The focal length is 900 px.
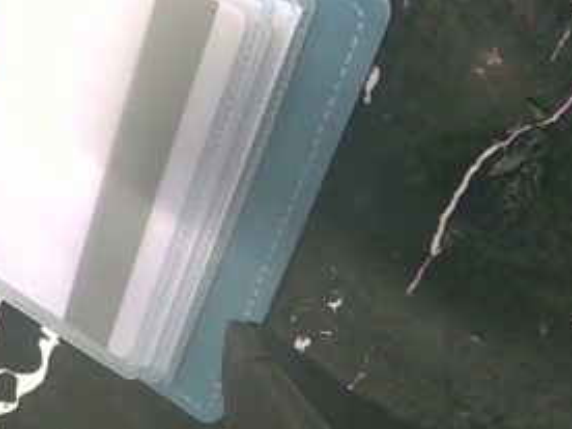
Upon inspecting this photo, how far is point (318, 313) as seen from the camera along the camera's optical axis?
0.194 meters

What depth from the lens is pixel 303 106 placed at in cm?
17.2

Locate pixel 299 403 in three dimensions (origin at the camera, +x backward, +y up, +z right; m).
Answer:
(-0.103, -0.021, 0.001)

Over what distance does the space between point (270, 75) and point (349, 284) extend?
0.048 metres

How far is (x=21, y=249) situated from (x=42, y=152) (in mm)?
27

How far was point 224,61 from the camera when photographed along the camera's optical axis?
16.8cm

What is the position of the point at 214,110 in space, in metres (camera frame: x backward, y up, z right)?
(-0.172, 0.020, -0.014)

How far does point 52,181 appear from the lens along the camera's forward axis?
19.4 centimetres

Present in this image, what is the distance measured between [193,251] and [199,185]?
1.5 centimetres

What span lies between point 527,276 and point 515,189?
0.66 inches

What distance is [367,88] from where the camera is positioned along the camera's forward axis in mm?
173

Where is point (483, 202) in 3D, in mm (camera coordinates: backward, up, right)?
(-172, 2, 34)

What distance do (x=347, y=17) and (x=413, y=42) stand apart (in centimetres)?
1.3

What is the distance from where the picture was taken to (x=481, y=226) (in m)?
0.174

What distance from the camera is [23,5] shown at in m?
0.181

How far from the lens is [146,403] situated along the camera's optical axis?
0.730 ft

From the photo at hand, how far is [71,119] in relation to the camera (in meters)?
0.187

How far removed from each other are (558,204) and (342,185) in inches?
1.50
